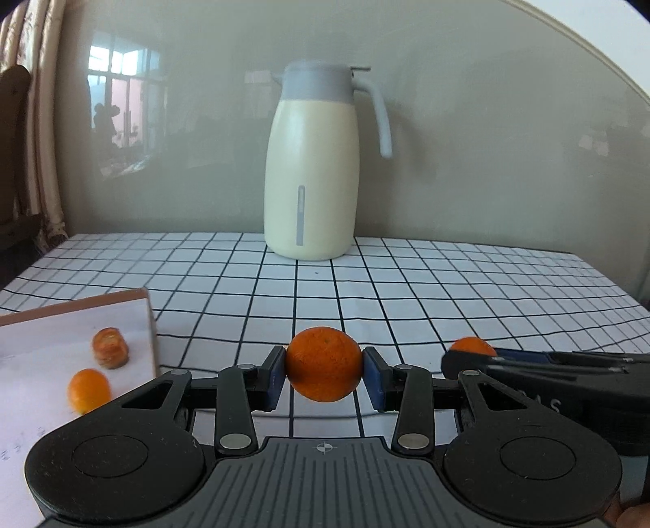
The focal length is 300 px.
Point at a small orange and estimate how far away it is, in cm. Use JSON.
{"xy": [323, 362], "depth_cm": 12.8}
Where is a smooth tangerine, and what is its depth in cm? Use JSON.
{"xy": [472, 343], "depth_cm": 17.4}
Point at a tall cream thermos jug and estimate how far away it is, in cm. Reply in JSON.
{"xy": [312, 156], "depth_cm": 35.1}
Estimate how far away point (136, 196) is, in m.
0.481
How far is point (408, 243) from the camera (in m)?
0.503
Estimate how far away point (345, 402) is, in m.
0.208
